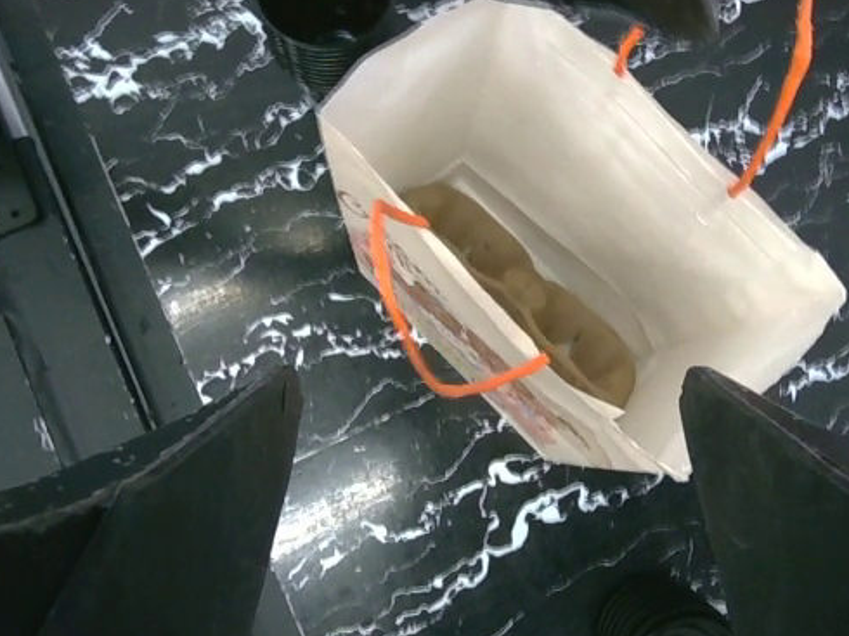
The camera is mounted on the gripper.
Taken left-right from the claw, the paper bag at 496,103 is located 0.2 cm to the right.
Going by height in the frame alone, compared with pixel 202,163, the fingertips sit lower.
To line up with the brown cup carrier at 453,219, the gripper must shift left.
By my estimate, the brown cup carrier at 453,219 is 53.7 cm from the camera.
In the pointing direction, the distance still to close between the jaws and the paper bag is 26.8 cm.
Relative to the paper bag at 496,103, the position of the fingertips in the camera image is lower.
